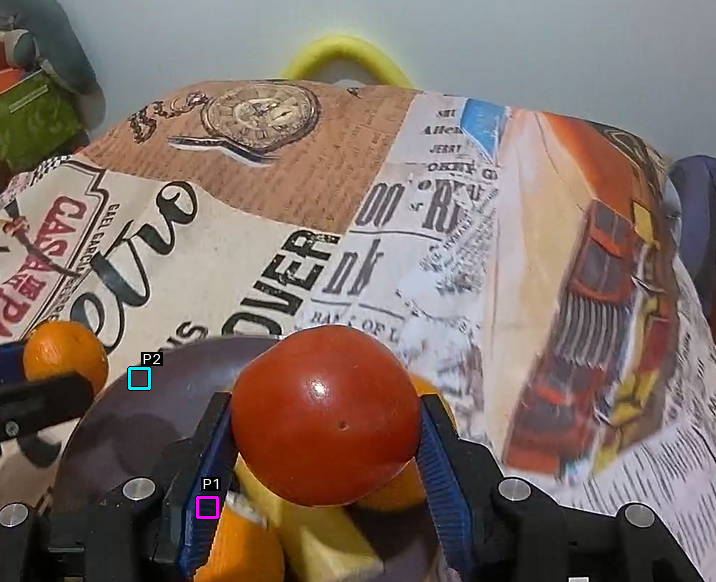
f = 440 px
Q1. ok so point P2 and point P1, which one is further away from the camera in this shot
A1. Point P2.

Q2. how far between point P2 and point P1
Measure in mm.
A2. Around 177 mm.

